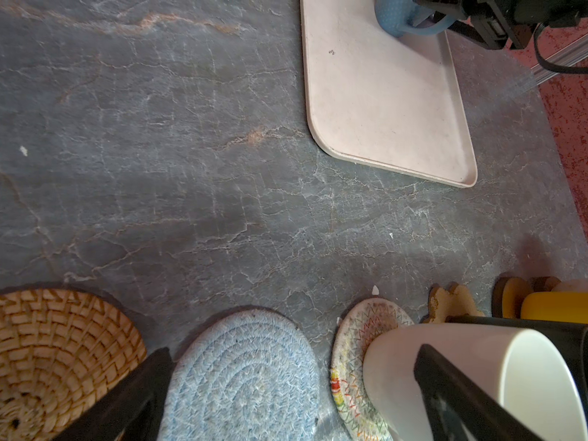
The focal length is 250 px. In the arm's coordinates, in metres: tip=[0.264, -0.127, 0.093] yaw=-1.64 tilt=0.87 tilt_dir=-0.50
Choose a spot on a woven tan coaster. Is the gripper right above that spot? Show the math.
Woven tan coaster: pixel (27, 355)
Spot straight below the gripper: (236, 337)
Error right in the picture ≈ -0.101 m
Error up in the picture ≈ -0.002 m
Picture right, in the arm's axes = (cos(yaw), sin(yaw)) = (cos(-1.64), sin(-1.64)) = (-0.069, -0.998)
Picture up, in the arm's axes = (-sin(yaw), cos(yaw)) = (0.998, -0.069)
Move = error right × picture right + error up × picture up = -0.101 × (-0.069, -0.998) + (-0.002) × (0.998, -0.069) = (0.005, 0.101) m
Target = tip + move = (0.264, -0.127) + (0.005, 0.101) = (0.269, -0.026) m
Distance to move = √(0.005² + 0.101²) = 0.101 m
Lined up (within 0.02 m)? 0.101 ≥ 0.02, so no
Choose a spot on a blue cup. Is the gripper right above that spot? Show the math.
Blue cup: pixel (395, 17)
Spot straight below the gripper: (236, 337)
Error right in the picture ≈ 0.176 m
Error up in the picture ≈ 0.346 m
Picture right, in the arm's axes = (cos(yaw), sin(yaw)) = (cos(-1.64), sin(-1.64)) = (-0.069, -0.998)
Picture up, in the arm's axes = (-sin(yaw), cos(yaw)) = (0.998, -0.069)
Move = error right × picture right + error up × picture up = 0.176 × (-0.069, -0.998) + 0.346 × (0.998, -0.069) = (0.333, -0.200) m
Target = tip + move = (0.264, -0.127) + (0.333, -0.200) = (0.597, -0.327) m
Distance to move = √(0.333² + (-0.200)²) = 0.388 m
Lined up (within 0.02 m)? 0.388 ≥ 0.02, so no
